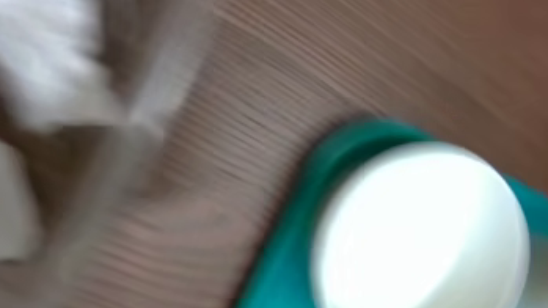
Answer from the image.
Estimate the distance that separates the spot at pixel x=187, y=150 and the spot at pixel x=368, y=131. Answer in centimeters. 10.2 cm.
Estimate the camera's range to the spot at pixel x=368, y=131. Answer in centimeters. 29.0 cm.
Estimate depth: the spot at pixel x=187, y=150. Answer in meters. 0.266 m.
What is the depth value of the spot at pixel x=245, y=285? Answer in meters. 0.284 m.
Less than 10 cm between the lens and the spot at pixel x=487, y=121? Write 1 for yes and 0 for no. 0
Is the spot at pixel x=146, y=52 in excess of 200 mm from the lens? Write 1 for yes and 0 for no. 1
